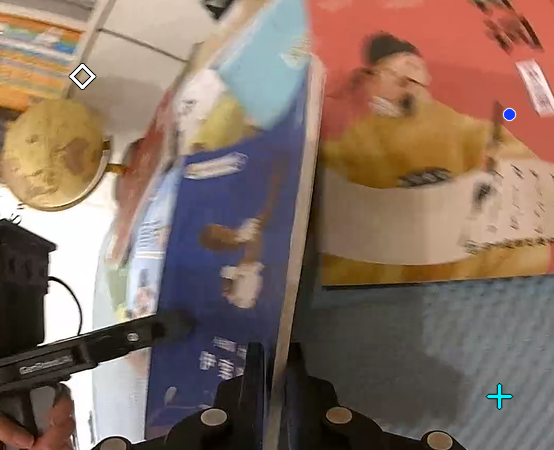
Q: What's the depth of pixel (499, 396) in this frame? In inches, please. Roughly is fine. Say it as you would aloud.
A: three inches
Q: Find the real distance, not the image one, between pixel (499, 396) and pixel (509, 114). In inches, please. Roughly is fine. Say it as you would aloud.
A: four inches
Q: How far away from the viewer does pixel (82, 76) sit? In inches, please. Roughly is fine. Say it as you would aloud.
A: eighteen inches
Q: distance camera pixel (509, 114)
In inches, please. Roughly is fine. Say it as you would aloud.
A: four inches
